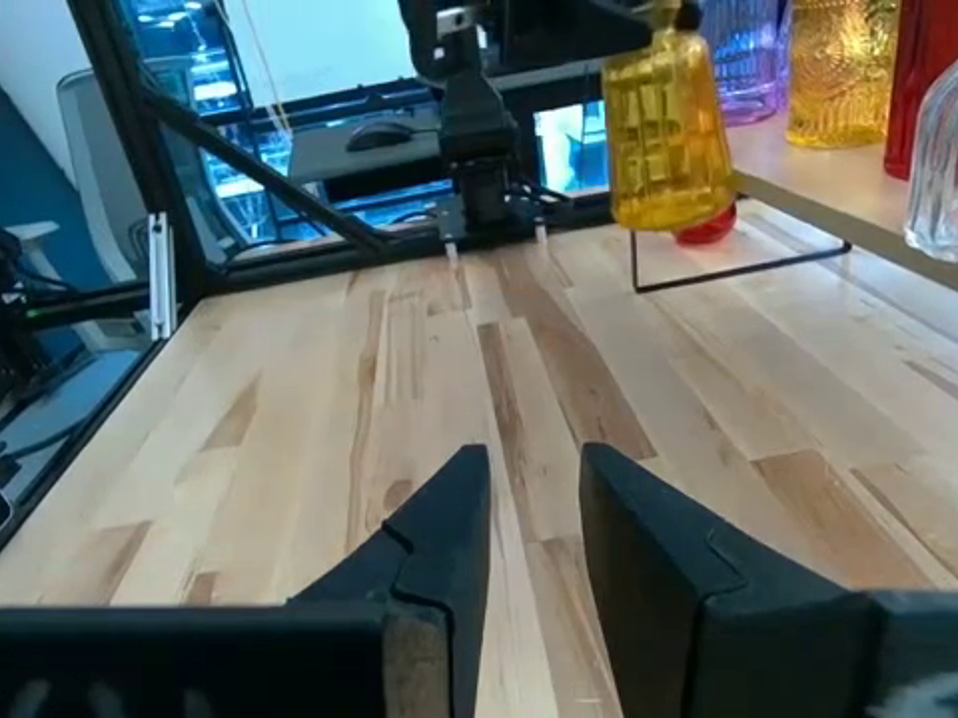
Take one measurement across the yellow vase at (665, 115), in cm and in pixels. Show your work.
Physical size ≈ 5.6 cm
Edges: (608, 121), (719, 110)
Size in pixels = √((719 - 608)² + (121 - 110)²) = 112 px
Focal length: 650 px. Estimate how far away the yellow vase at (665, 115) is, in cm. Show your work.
Distance = focal length · physical size / size in pixels = 650 · 5.6 / 112 = 32.5 cm
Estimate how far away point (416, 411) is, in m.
0.47
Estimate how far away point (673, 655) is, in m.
0.07
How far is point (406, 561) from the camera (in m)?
0.07
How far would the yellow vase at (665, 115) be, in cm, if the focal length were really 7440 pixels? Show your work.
Distance = focal length · physical size / size in pixels = 7440 · 5.6 / 112 = 372.0 cm
